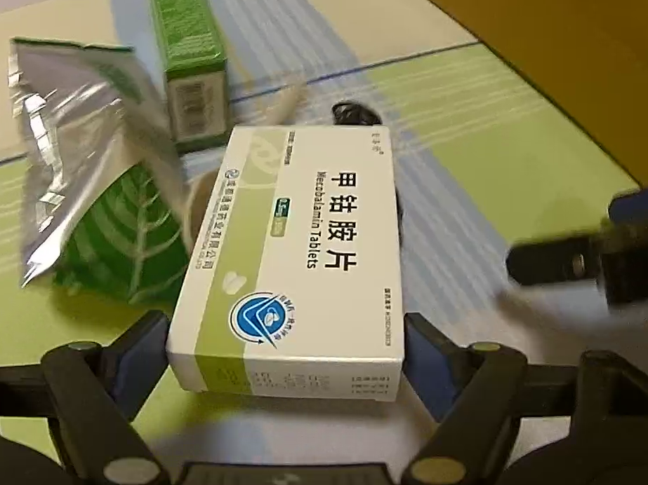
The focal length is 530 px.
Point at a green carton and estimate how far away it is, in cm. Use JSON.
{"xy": [187, 29], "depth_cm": 25.3}
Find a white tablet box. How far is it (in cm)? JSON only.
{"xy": [295, 254], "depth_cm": 15.7}
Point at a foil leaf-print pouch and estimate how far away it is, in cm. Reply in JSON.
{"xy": [71, 141], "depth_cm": 22.4}
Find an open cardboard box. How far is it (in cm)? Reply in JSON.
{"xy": [611, 29], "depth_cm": 25.3}
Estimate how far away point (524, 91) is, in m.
0.33
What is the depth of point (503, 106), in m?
0.32
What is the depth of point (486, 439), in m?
0.07
